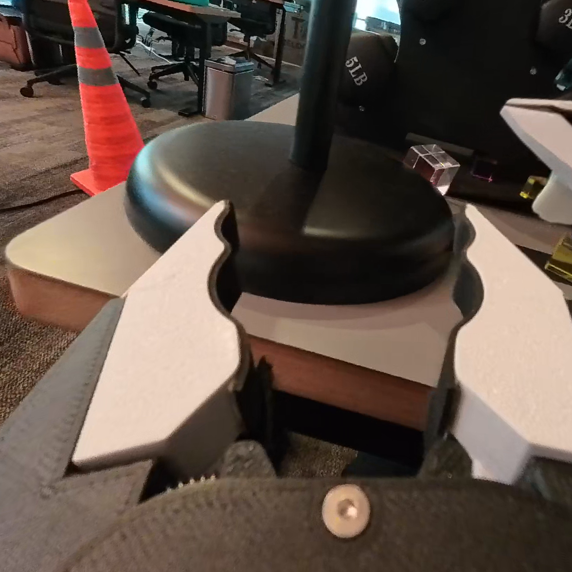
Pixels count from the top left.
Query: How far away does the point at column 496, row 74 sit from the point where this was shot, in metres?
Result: ~0.391 m.
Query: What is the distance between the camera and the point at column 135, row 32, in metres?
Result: ~2.491 m.
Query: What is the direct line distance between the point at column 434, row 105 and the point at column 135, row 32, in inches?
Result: ~106.9 in.
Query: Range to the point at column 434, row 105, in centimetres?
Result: ~43.2 cm.
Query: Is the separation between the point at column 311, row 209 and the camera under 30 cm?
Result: Yes.
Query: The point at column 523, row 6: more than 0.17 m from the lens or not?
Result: Yes.
